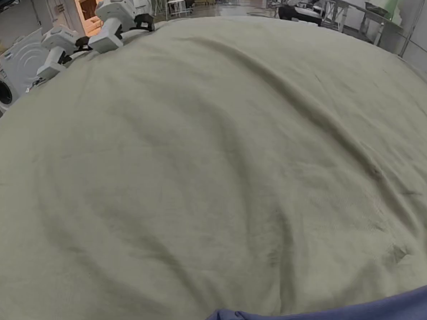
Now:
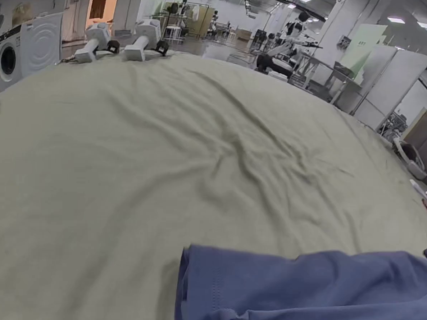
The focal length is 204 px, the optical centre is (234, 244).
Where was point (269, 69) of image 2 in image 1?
[295, 19]
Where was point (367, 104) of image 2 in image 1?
[414, 46]
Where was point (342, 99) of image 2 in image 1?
[384, 42]
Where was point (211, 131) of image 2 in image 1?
[213, 222]
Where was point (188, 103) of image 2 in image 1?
[161, 115]
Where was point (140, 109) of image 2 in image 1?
[64, 179]
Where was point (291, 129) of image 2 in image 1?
[391, 127]
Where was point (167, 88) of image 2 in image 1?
[130, 88]
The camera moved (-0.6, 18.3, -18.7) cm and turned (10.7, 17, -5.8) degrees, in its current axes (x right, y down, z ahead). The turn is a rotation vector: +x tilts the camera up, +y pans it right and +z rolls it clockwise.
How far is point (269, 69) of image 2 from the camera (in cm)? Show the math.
In image 1: (295, 19)
Lens distortion: too large to triangulate
Estimated depth ≈ 271.0 cm
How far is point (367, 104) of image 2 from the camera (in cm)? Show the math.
In image 1: (414, 46)
Lens distortion: too large to triangulate
Estimated depth ≈ 231.1 cm
